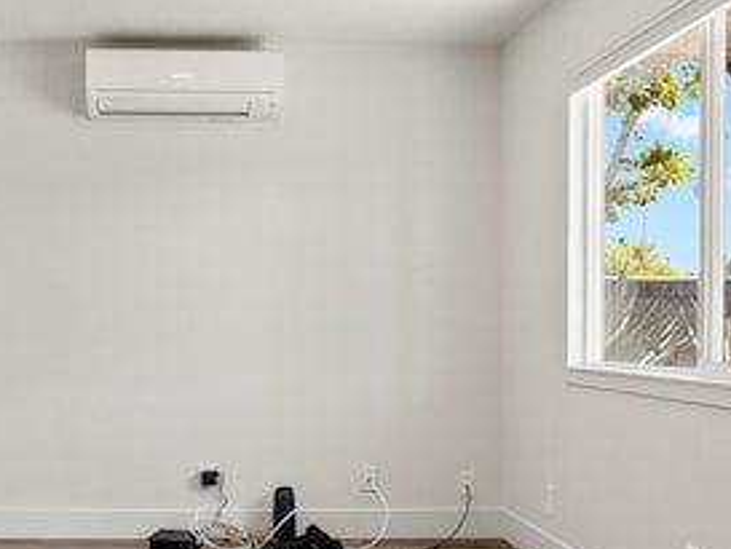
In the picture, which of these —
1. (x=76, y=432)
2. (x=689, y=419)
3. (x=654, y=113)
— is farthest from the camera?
(x=76, y=432)

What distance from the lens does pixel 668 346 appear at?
3.38 m

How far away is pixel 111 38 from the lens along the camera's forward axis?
4227mm

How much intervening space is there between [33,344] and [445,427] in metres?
2.07

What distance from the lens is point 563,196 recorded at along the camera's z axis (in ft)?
13.2

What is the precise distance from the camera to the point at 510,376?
453 cm

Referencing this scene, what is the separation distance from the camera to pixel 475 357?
4625 millimetres

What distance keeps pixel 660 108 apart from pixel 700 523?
4.81 ft

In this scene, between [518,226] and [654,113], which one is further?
[518,226]

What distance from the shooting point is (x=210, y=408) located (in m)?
4.37

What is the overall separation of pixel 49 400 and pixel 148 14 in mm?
1855

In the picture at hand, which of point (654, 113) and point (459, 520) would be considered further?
point (459, 520)

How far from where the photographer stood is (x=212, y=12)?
3963mm

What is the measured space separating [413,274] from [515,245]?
19.3 inches

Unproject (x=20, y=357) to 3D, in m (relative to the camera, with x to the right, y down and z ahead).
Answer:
(-1.68, 0.40, 4.20)

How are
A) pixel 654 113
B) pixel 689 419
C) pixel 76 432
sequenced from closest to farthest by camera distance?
pixel 689 419, pixel 654 113, pixel 76 432

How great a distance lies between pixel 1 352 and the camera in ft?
13.7

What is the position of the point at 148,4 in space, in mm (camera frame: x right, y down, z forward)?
(-918, -1134, 3813)

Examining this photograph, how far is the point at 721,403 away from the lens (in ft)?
9.21

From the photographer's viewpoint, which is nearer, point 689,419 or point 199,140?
point 689,419

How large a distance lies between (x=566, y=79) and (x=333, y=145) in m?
1.13

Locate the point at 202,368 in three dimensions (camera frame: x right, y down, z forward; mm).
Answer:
(-802, 461, 4369)

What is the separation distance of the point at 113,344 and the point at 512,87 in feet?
7.45
